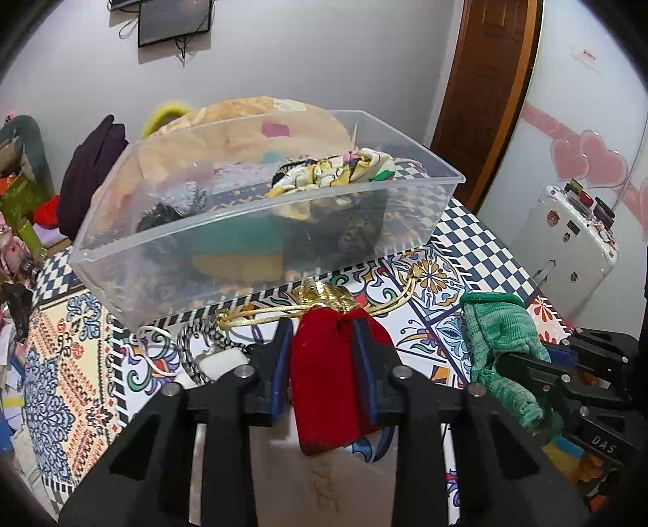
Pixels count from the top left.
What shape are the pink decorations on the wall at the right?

They are shaped like hearts.

Estimate how far from the lens the red velvet drawstring pouch seen at (329,384) is. Answer in cm. Format: JSON

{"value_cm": 10.2}

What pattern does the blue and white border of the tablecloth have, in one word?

Checkered

Could you figure out which of pixel (344,457) and pixel (298,171) is farther away? Format: JSON

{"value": "pixel (298,171)"}

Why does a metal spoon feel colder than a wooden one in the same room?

Metal conducts heat away from your hand faster than wood does.

How far apart, point to point, are pixel (298,171) and pixel (294,294)? Answer in cm. Format: JSON

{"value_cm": 9.2}

Give the 3D distance separating the red velvet drawstring pouch seen at (329,384) and pixel (390,51). Answer in cm. Format: JSON

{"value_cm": 202.0}

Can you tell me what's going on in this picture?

A black gripper reaches toward a red pouch on a colourful patterned tablecloth, with a clear plastic bin of fabrics behind it and various belongings around the room.

